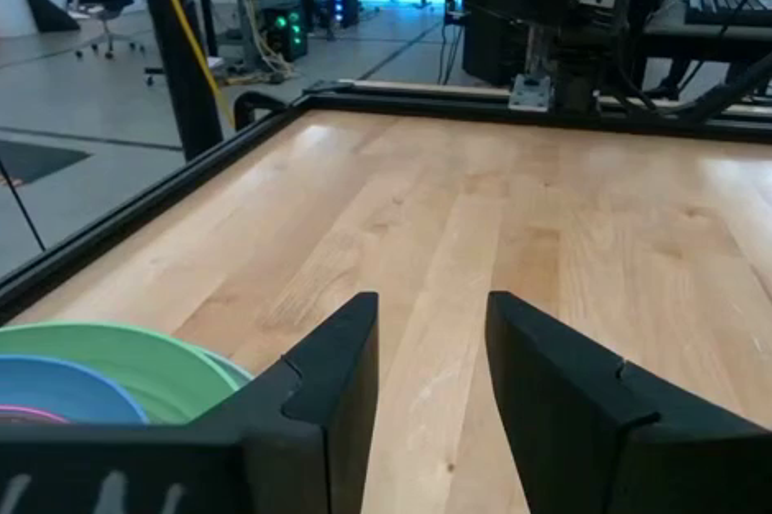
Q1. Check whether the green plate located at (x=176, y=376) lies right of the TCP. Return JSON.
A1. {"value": false}

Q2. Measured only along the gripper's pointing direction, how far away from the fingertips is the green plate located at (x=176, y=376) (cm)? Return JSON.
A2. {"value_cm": 11.8}

